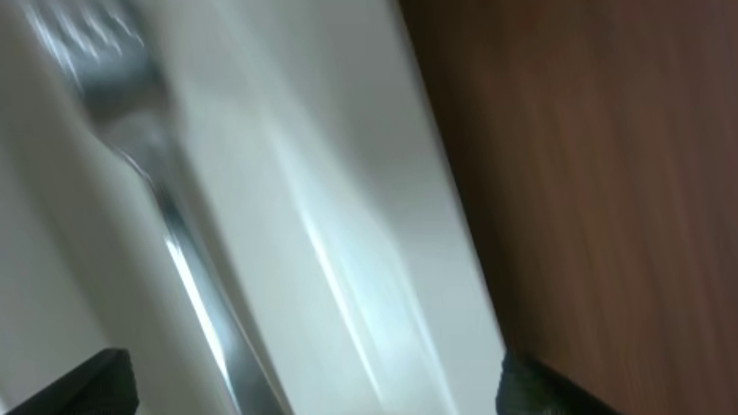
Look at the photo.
### Advance the TCP 2.9 cm along its approach direction: would it remain short of the fork seen at (170, 205)? True or false?
True.

### Please give the horizontal and the vertical move that line up the jaws with the fork seen at (170, 205). (in centimetres) Positive means right and down.
-4.3, -0.1

